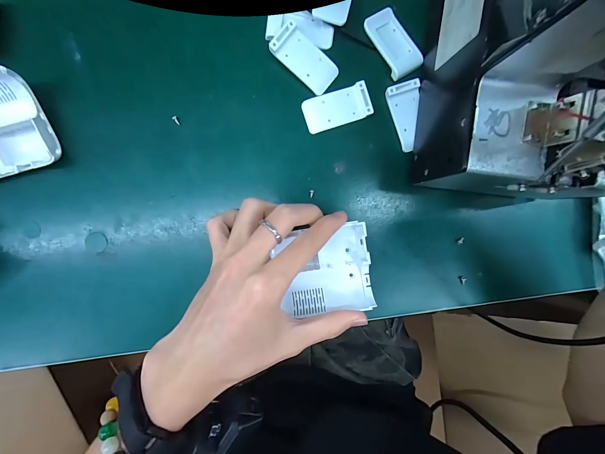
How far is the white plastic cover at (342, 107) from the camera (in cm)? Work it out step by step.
Edge pixels: (304, 118), (369, 97)
Physical size ~ 5.7 cm
Size in the image = sqrt((369 - 304)**2 + (118 - 97)**2) = 68 px
Focal length ~ 280 px
Depth = focal length * physical size / size in the image = 280 * 5.7 / 68 = 23.5 cm
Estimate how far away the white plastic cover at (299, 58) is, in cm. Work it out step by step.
Edge pixels: (278, 32), (330, 85)
Physical size ~ 6.0 cm
Size in the image = sqrt((330 - 278)**2 + (85 - 32)**2) = 74 px
Depth = focal length * physical size / size in the image = 280 * 6.0 / 74 = 22.7 cm
